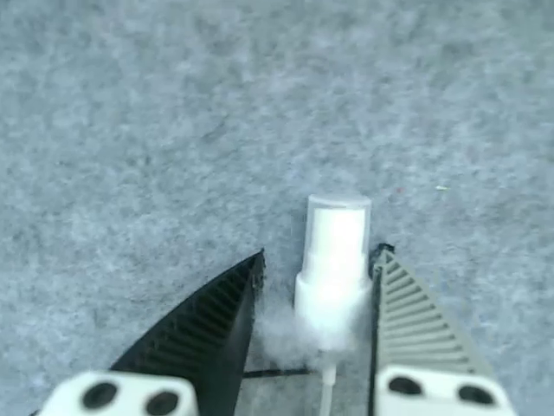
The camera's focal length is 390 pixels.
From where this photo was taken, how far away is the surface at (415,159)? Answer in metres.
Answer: Around 0.101 m.
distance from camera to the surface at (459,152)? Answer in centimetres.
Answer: That's 9.9 cm.
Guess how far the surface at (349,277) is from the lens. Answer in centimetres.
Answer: The camera is 10.4 cm from the surface at (349,277).
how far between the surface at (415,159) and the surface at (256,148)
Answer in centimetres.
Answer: ~4.2 cm
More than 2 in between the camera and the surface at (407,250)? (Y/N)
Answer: Y
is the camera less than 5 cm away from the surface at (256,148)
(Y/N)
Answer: N
